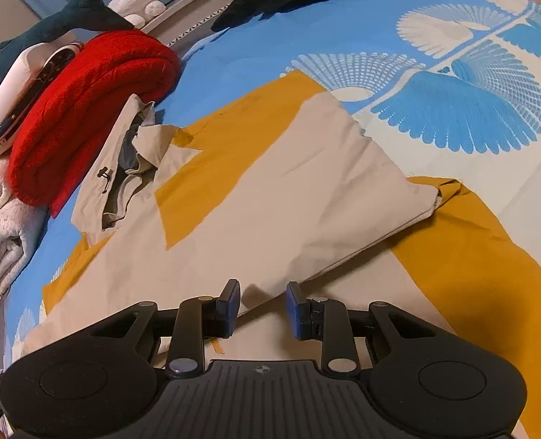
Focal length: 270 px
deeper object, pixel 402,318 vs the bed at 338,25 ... the bed at 338,25
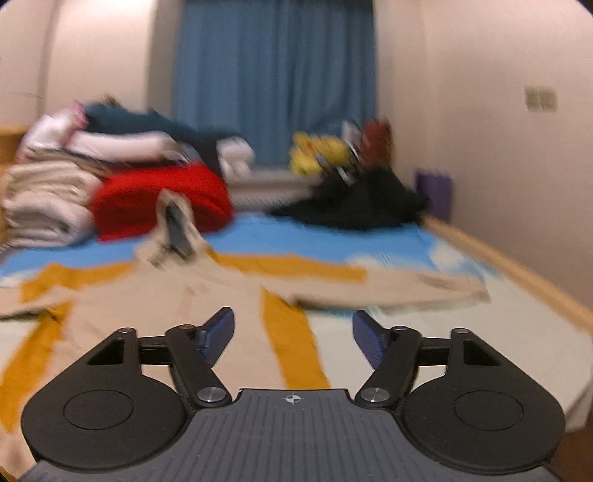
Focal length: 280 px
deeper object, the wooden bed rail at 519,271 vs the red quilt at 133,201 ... the red quilt
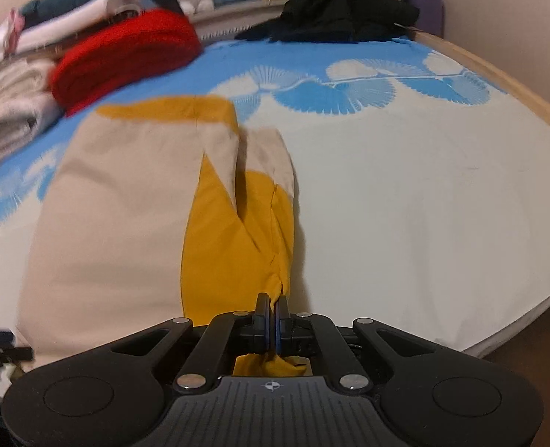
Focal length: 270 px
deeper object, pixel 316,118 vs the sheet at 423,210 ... pixel 316,118
